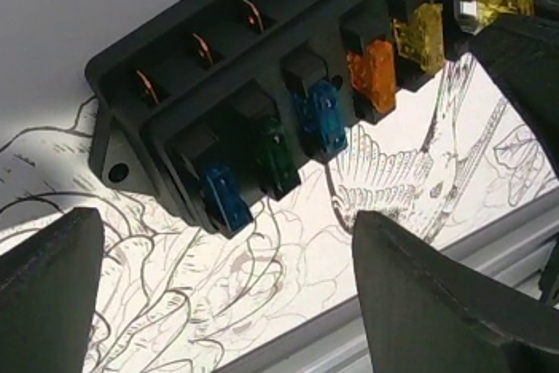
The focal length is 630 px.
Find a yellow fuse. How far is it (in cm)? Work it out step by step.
Location: (418, 39)
Opposite edges: (417, 7), (420, 64)
Size in the image = sqrt((420 - 417)**2 + (64 - 7)**2) = 57 px
True size ~ 1.5 cm
Distance from the camera = focal length * true size / size in the image = 630 * 1.5 / 57 = 16.6 cm
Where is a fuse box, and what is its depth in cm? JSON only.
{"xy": [241, 86], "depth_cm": 13.5}
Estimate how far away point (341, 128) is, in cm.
14.7
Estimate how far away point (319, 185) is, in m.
0.22
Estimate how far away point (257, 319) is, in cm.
23.4
